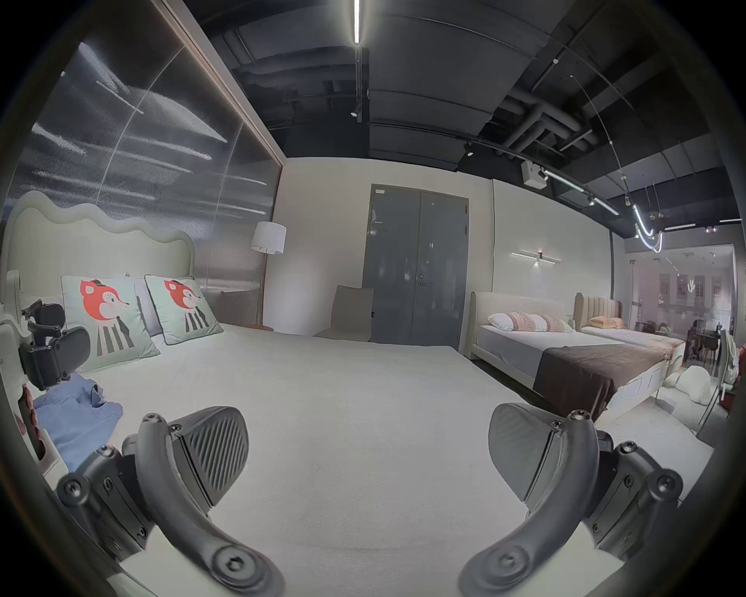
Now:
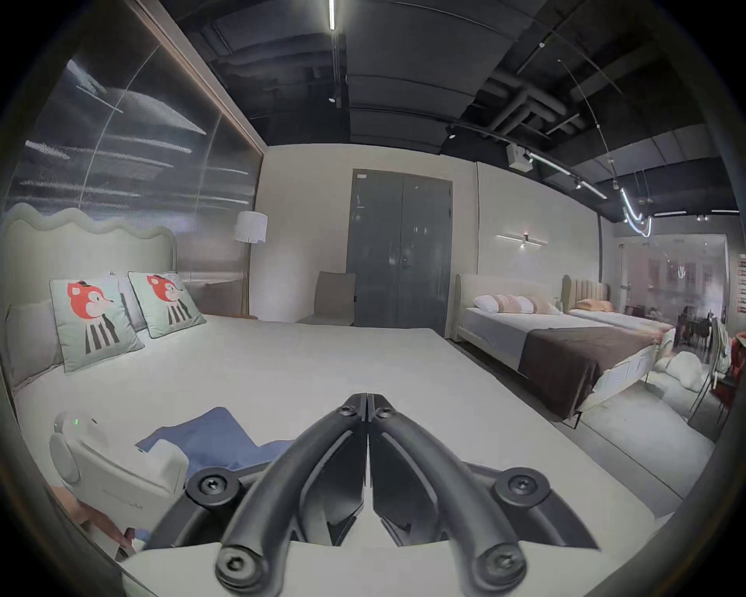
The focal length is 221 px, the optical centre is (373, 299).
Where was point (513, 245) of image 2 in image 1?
[527, 263]
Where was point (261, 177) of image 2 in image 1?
[279, 188]
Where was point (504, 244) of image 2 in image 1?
[519, 261]
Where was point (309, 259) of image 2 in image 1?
[326, 272]
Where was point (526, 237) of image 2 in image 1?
[540, 254]
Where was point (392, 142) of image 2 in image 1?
[410, 158]
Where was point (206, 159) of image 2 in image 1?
[226, 167]
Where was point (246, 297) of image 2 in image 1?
[261, 307]
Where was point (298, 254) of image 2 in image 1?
[314, 267]
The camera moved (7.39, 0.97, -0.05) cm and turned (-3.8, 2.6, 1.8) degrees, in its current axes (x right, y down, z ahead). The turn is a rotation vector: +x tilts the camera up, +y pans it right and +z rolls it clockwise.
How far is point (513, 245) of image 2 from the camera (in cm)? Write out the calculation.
Match in image 1: (527, 263)
Lens distortion: too large to triangulate
Depth by eye ≈ 299.5 cm
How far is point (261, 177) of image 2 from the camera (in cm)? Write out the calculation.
Match in image 1: (279, 188)
Lens distortion: too large to triangulate
Depth by eye ≈ 262.7 cm
